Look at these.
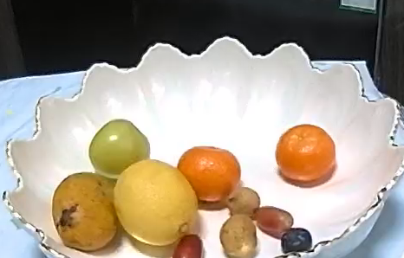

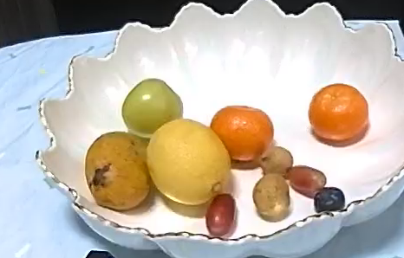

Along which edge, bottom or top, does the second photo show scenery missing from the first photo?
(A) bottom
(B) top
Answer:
(A)
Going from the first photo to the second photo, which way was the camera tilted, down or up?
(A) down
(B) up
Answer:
(A)
